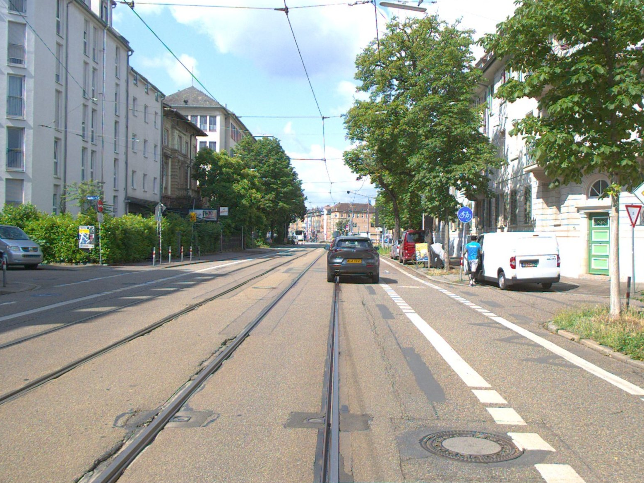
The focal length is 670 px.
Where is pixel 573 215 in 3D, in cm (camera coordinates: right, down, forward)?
(1001, -100, 2614)

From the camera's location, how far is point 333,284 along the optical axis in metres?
21.6

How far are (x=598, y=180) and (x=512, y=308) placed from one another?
39.6 ft

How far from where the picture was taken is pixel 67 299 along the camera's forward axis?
640 inches

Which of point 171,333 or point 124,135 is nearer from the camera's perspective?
point 171,333

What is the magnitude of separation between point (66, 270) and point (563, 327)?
2455 centimetres

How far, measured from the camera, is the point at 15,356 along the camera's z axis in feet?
28.2

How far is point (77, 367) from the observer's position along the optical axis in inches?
303

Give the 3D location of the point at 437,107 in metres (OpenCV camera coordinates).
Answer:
(6.14, -6.79, 35.20)

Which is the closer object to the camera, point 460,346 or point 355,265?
point 460,346

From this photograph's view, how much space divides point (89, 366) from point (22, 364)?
32.7 inches

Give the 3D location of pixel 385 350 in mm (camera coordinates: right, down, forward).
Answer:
(871, 1415, 9073)

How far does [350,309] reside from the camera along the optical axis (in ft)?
46.6

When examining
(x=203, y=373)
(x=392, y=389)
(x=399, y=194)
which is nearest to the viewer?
(x=392, y=389)

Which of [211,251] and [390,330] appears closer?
[390,330]

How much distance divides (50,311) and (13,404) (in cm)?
799

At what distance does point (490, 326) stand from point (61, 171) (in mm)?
35442

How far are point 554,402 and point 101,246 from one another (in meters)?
29.0

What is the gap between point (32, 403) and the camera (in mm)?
6187

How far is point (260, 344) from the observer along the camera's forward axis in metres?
9.49

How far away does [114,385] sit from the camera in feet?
22.6

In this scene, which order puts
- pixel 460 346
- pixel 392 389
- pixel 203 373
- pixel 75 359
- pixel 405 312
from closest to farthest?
pixel 392 389, pixel 203 373, pixel 75 359, pixel 460 346, pixel 405 312

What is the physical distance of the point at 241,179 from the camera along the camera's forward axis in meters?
72.0
